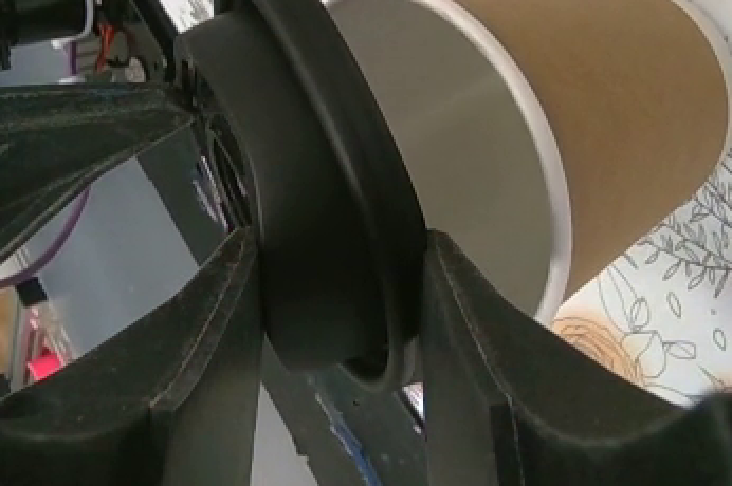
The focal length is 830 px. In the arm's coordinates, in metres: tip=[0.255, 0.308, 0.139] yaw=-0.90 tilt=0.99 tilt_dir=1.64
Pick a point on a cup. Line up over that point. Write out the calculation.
Cup: at (559, 110)
Where the gripper would land: (712, 107)
Offset right in the image ≈ 0.010 m, after correcting for the viewing angle (in raw pixels, the point is left of the landing spot)
Offset up in the image ≈ 0.019 m
Image right, in the arm's axes = (cos(yaw), sin(yaw)) = (cos(-0.90), sin(-0.90)) = (0.622, -0.783)
Image up, in the arm's axes = (-sin(yaw), cos(yaw)) = (0.783, 0.622)
Move = offset right * image right + offset up * image up = 0.010 * (0.622, -0.783) + 0.019 * (0.783, 0.622) = (0.021, 0.004) m
Goal = tip + move = (0.255, 0.308) + (0.021, 0.004) = (0.276, 0.312) m
Distance to move = sqrt(0.021^2 + 0.004^2) = 0.021 m
Lined up to begin with (within 0.02 m)? 0.021 >= 0.02, so no
